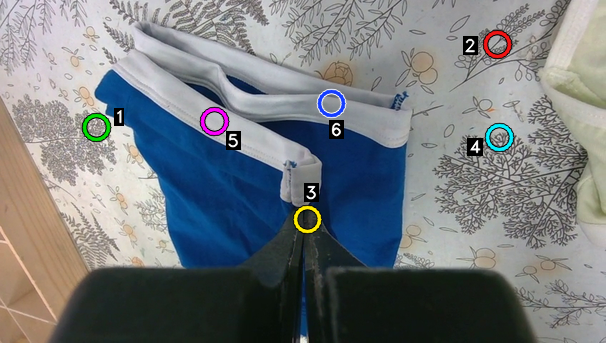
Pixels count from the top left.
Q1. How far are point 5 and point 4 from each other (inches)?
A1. 6.0

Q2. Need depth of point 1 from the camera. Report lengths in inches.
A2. 10.2

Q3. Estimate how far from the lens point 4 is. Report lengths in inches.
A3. 5.9

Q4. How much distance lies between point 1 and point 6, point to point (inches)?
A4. 8.4

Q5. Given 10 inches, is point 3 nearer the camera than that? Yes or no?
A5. yes

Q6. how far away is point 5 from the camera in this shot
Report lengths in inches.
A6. 7.2

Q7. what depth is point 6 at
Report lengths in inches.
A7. 6.5

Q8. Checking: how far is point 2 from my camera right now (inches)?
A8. 5.4

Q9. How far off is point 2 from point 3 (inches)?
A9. 4.5

